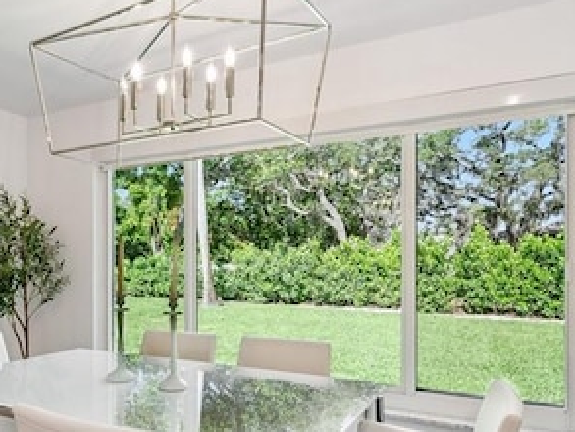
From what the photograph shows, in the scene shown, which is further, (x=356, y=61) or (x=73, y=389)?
(x=356, y=61)

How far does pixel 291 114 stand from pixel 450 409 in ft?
6.15

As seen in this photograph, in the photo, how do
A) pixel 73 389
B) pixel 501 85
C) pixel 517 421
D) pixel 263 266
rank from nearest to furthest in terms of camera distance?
pixel 517 421 < pixel 73 389 < pixel 501 85 < pixel 263 266

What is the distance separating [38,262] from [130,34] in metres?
1.89

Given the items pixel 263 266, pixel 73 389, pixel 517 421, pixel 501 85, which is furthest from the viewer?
pixel 263 266

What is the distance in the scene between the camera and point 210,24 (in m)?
2.72

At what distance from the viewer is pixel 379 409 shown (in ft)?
7.15

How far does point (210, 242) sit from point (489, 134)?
1772 millimetres

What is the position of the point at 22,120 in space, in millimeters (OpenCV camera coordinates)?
(-2192, -772, 4051)

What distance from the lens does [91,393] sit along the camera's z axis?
1.89m

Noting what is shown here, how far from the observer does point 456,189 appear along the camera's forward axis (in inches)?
115

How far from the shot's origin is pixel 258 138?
10.7ft

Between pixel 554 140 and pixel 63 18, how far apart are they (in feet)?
8.16

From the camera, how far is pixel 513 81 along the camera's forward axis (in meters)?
2.72

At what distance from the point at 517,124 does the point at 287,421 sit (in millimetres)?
1992

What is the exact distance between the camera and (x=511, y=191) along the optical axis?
2.85 m

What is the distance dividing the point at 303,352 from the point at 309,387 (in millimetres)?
461

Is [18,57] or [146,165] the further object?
[146,165]

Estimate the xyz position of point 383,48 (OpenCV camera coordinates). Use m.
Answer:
(0.49, -0.89, 2.99)

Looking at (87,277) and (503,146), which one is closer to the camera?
(503,146)

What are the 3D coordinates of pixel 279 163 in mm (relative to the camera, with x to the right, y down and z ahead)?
(-77, -314, 3360)

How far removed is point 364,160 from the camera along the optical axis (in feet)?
10.3

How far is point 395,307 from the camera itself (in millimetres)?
2990
